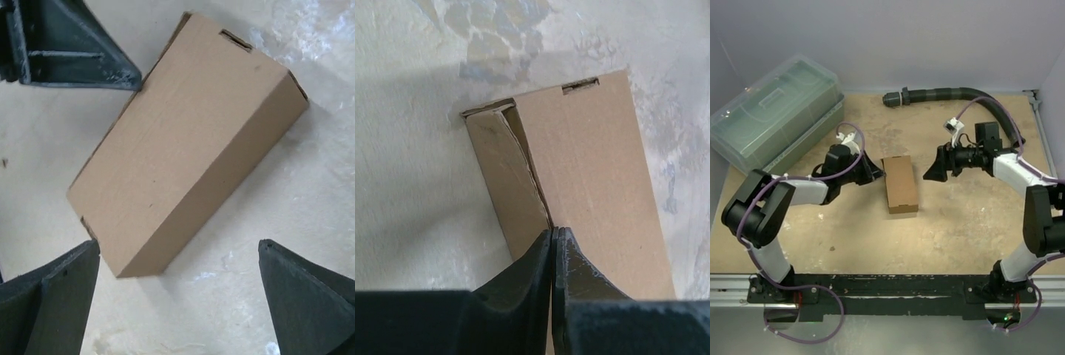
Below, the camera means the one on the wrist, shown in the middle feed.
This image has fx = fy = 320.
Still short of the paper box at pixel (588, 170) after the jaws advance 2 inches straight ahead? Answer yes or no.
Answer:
No.
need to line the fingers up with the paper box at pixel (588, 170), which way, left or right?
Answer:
Going by the photo, right.
